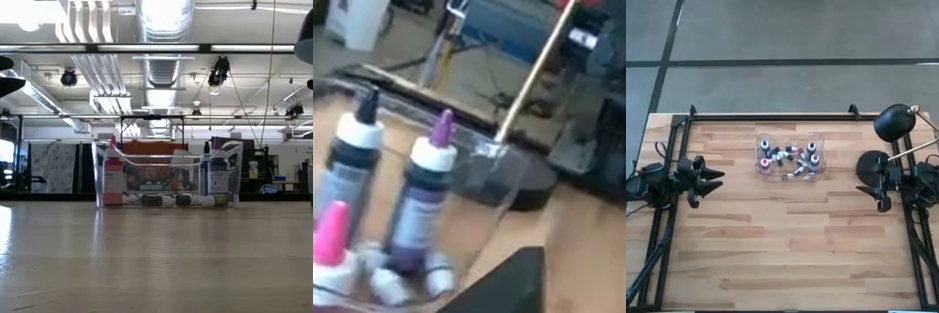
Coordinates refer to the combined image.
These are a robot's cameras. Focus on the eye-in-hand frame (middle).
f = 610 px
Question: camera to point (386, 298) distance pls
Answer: roughly 33.4 cm

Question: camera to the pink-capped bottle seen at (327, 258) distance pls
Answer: roughly 26.0 cm

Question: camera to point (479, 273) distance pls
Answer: roughly 37.7 cm

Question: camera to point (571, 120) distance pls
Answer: roughly 62.1 cm

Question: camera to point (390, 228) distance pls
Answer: roughly 39.0 cm

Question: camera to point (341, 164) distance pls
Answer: roughly 40.3 cm

